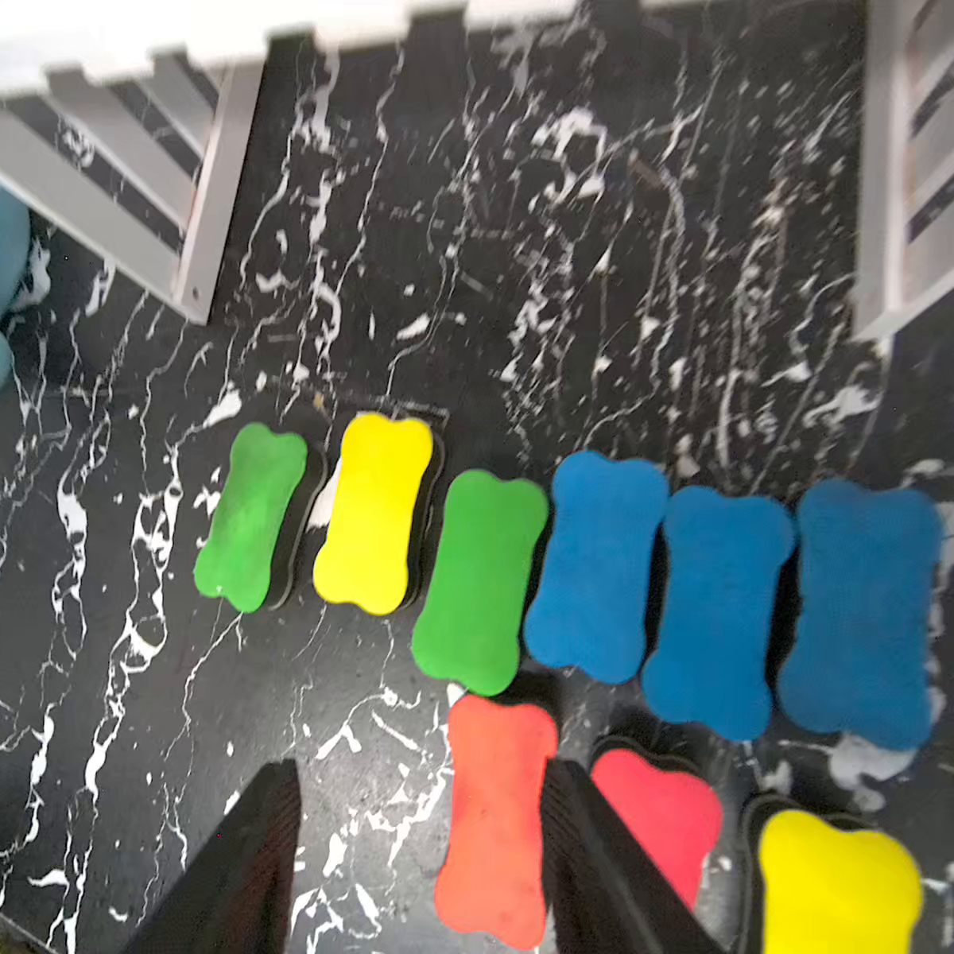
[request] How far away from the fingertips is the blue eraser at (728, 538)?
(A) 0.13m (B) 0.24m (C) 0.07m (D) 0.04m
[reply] A
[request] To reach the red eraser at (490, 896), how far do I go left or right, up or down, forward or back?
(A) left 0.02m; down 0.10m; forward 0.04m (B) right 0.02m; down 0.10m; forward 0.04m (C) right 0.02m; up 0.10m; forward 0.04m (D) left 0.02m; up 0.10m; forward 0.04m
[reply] B
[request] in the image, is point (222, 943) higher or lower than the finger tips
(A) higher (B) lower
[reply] B
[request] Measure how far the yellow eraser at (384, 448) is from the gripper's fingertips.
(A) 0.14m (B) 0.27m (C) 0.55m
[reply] A
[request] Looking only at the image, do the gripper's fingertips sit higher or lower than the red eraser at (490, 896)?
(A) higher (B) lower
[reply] A
